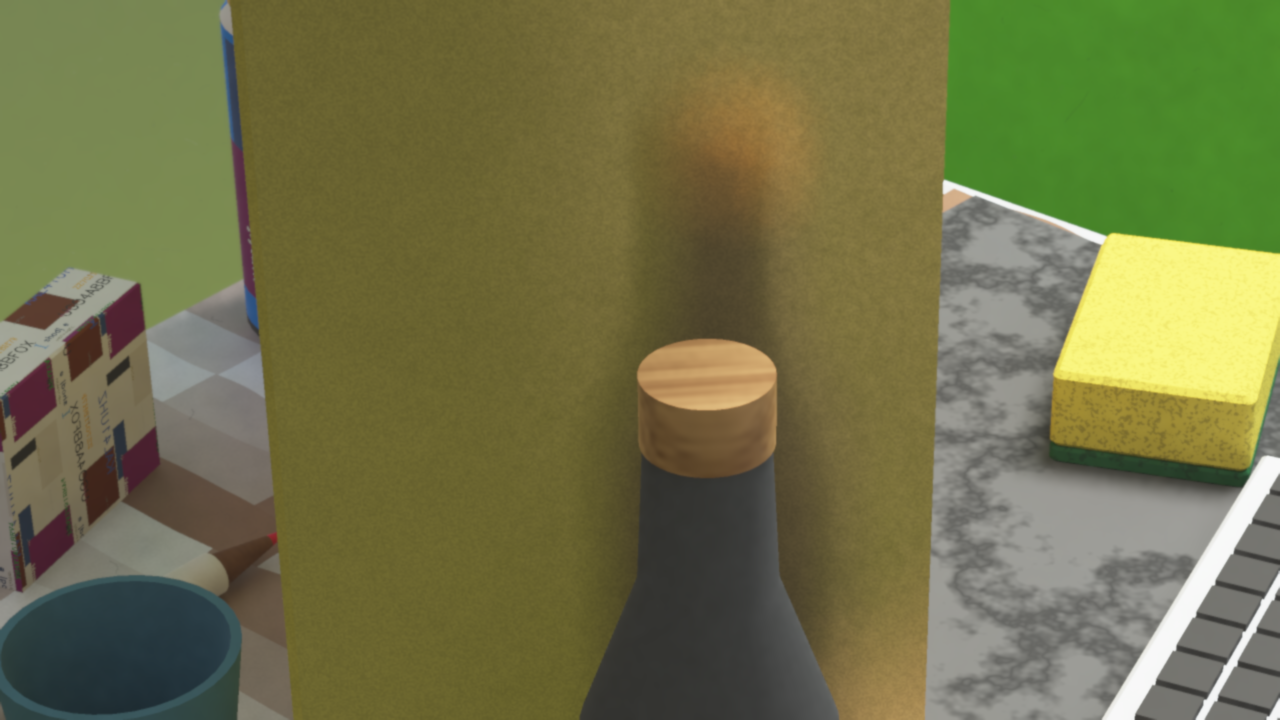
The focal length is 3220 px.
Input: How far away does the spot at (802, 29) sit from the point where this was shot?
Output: ~71.4 centimeters
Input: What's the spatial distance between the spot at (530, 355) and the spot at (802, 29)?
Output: ~10.6 centimeters
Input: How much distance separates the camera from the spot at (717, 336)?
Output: ~75.5 centimeters
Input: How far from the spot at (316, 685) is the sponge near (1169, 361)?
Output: ~37.6 centimeters
